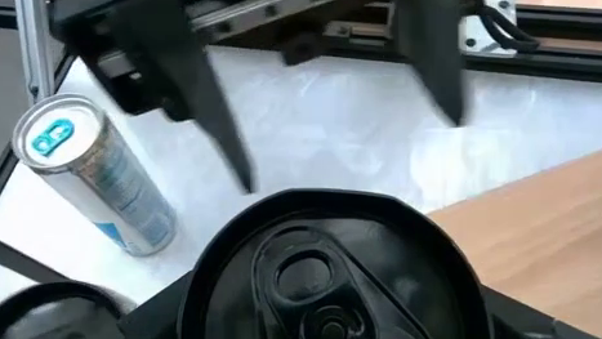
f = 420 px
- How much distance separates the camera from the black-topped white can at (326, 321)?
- 79 mm
